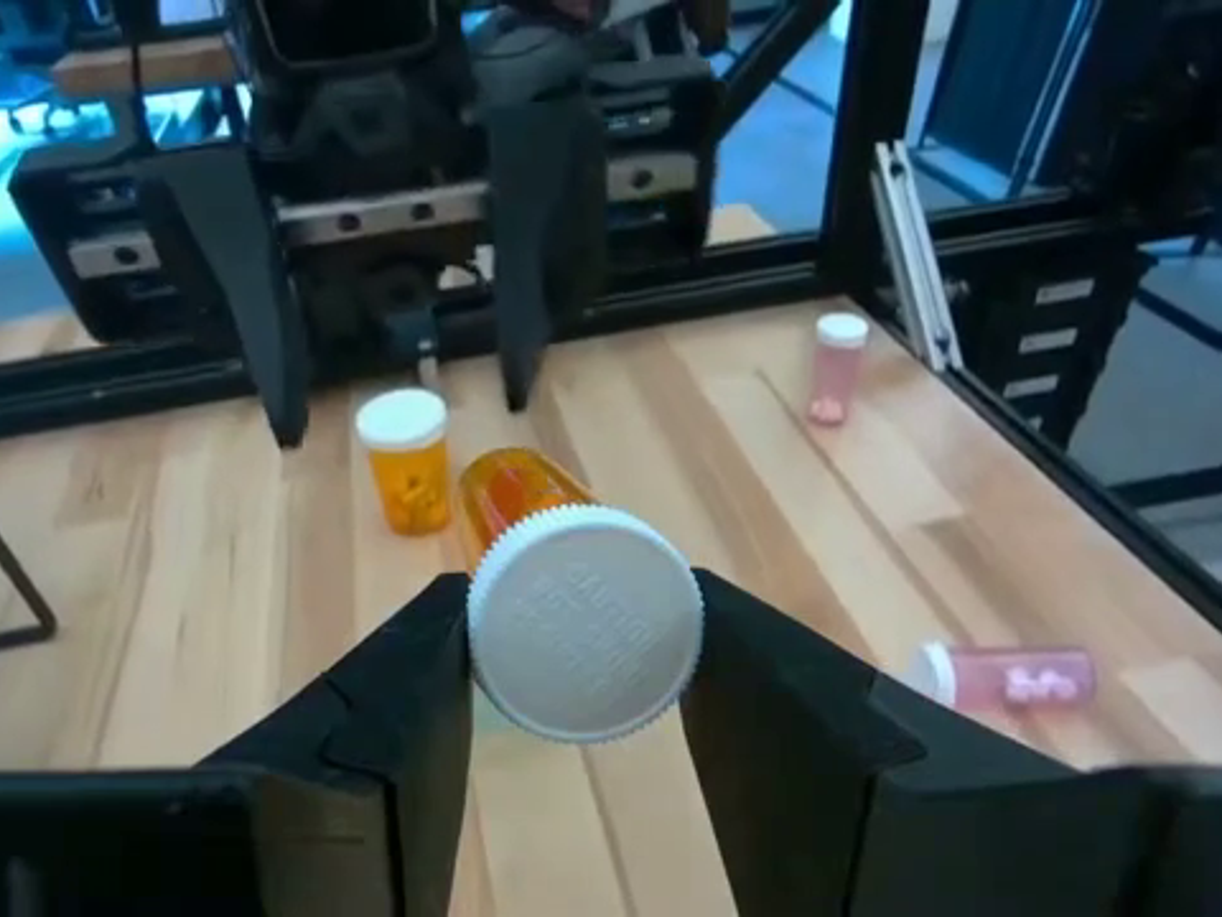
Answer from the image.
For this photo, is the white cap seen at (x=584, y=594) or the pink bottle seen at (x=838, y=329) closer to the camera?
the white cap
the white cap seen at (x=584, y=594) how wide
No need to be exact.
26 millimeters
